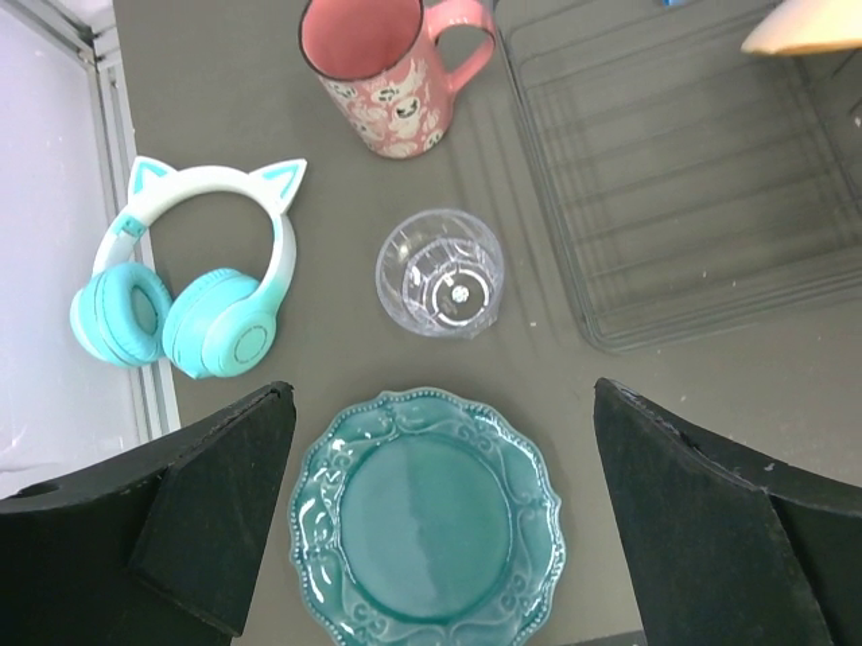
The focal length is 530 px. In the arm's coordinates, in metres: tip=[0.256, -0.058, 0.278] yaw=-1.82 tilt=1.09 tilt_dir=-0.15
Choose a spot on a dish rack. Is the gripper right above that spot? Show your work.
Dish rack: pixel (695, 164)
Where the gripper would land: (513, 418)
Offset right in the picture ≈ 0.147 m
Offset up in the picture ≈ 0.190 m
Picture right, in the arm's axes = (cos(yaw), sin(yaw)) = (cos(-1.82), sin(-1.82)) = (-0.247, -0.969)
Picture up, in the arm's axes = (-sin(yaw), cos(yaw)) = (0.969, -0.247)
Move = offset right × picture right + offset up × picture up = 0.147 × (-0.247, -0.969) + 0.190 × (0.969, -0.247) = (0.148, -0.189) m
Target = tip + move = (0.256, -0.058) + (0.148, -0.189) = (0.404, -0.247) m
Length of the move = √(0.148² + (-0.189)²) = 0.240 m
Lined up (within 0.02 m)? 0.240 ≥ 0.02, so no
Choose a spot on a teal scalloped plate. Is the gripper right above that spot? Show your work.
Teal scalloped plate: pixel (426, 534)
Where the gripper would land: (513, 418)
Offset right in the picture ≈ -0.066 m
Offset up in the picture ≈ -0.085 m
Picture right, in the arm's axes = (cos(yaw), sin(yaw)) = (cos(-1.82), sin(-1.82)) = (-0.247, -0.969)
Picture up, in the arm's axes = (-sin(yaw), cos(yaw)) = (0.969, -0.247)
Move = offset right × picture right + offset up × picture up = -0.066 × (-0.247, -0.969) + (-0.085) × (0.969, -0.247) = (-0.066, 0.085) m
Target = tip + move = (0.256, -0.058) + (-0.066, 0.085) = (0.190, 0.027) m
Length of the move = √((-0.066)² + 0.085²) = 0.108 m
Lined up (within 0.02 m)? 0.108 ≥ 0.02, so no
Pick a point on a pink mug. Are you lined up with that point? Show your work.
Pink mug: pixel (372, 54)
Where the gripper would land: (513, 418)
Offset right in the picture ≈ -0.090 m
Offset up in the picture ≈ 0.270 m
Picture right, in the arm's axes = (cos(yaw), sin(yaw)) = (cos(-1.82), sin(-1.82)) = (-0.247, -0.969)
Picture up, in the arm's axes = (-sin(yaw), cos(yaw)) = (0.969, -0.247)
Move = offset right × picture right + offset up × picture up = -0.090 × (-0.247, -0.969) + 0.270 × (0.969, -0.247) = (0.284, 0.021) m
Target = tip + move = (0.256, -0.058) + (0.284, 0.021) = (0.540, -0.037) m
Length of the move = √(0.284² + 0.021²) = 0.285 m
Lined up (within 0.02 m)? 0.285 ≥ 0.02, so no
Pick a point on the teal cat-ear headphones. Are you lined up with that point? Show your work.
Teal cat-ear headphones: pixel (217, 330)
Where the gripper would land: (513, 418)
Offset right in the picture ≈ -0.208 m
Offset up in the picture ≈ 0.065 m
Picture right, in the arm's axes = (cos(yaw), sin(yaw)) = (cos(-1.82), sin(-1.82)) = (-0.247, -0.969)
Picture up, in the arm's axes = (-sin(yaw), cos(yaw)) = (0.969, -0.247)
Move = offset right × picture right + offset up × picture up = -0.208 × (-0.247, -0.969) + 0.065 × (0.969, -0.247) = (0.114, 0.185) m
Target = tip + move = (0.256, -0.058) + (0.114, 0.185) = (0.370, 0.127) m
Length of the move = √(0.114² + 0.185²) = 0.217 m
Lined up (within 0.02 m)? 0.217 ≥ 0.02, so no
